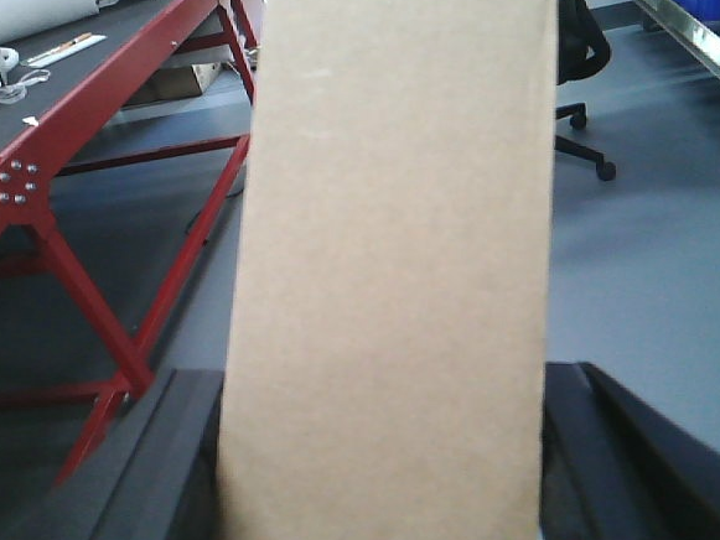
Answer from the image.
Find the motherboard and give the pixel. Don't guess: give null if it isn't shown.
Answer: null
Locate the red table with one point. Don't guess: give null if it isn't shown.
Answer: column 109, row 99
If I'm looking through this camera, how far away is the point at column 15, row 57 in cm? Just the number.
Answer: 155
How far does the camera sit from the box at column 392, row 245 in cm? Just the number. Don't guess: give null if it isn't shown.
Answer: 9
